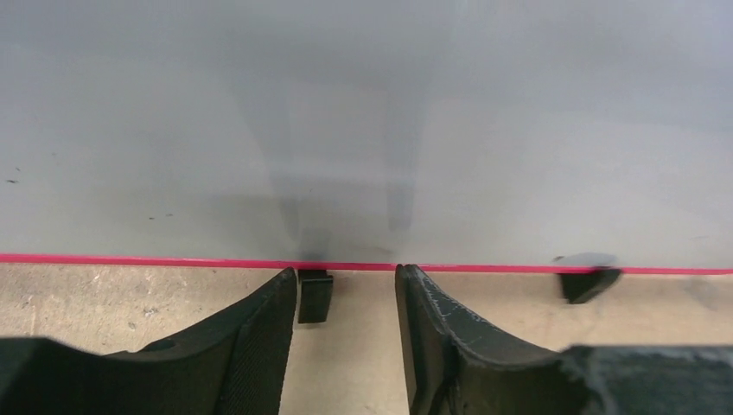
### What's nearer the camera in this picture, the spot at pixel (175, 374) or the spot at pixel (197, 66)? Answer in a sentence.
That's the spot at pixel (175, 374).

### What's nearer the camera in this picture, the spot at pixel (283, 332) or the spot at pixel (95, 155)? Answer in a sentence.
That's the spot at pixel (95, 155).

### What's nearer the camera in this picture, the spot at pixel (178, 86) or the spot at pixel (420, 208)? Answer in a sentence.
That's the spot at pixel (178, 86).

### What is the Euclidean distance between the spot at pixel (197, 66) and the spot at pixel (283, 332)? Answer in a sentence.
It's about 81 millimetres.

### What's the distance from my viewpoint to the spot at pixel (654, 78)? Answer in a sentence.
That's 83 millimetres.

